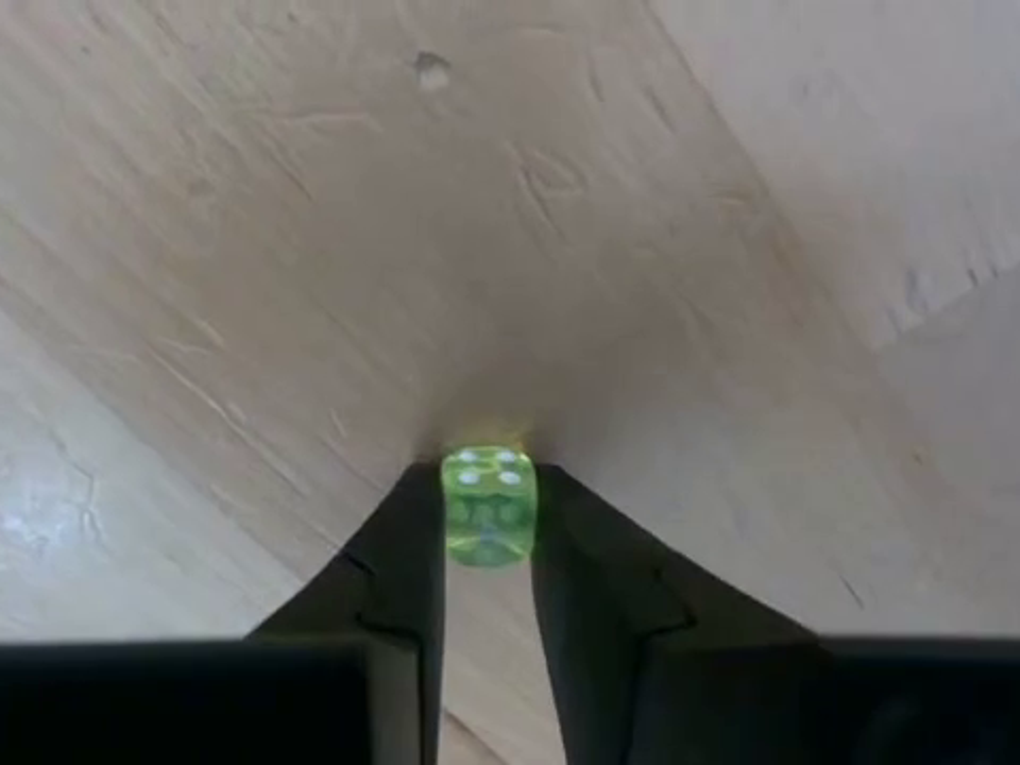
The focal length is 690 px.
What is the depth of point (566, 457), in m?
0.105
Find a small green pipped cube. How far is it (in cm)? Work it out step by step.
Location: (487, 470)
Edges: (489, 447), (489, 566)
Size in the image = 566 − 447 = 119 px
Real size ≈ 1.7 cm
Depth = focal length × real size / size in the image = 690 × 1.7 / 119 = 9.9 cm
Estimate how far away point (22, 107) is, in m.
0.086
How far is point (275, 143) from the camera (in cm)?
8.7
